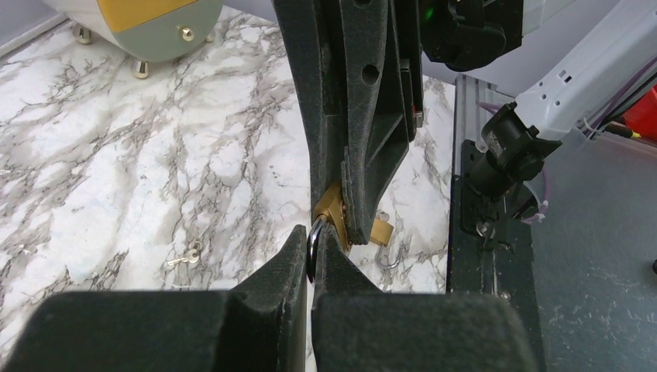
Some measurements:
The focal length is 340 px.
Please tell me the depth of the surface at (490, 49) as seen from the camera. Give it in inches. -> 10.0
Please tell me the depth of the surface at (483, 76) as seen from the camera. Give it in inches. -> 28.7
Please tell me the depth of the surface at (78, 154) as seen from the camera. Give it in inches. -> 16.9
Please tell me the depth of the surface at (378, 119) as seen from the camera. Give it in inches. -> 7.4
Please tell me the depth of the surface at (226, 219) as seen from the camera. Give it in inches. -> 16.6
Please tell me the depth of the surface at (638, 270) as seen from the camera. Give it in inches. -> 20.3
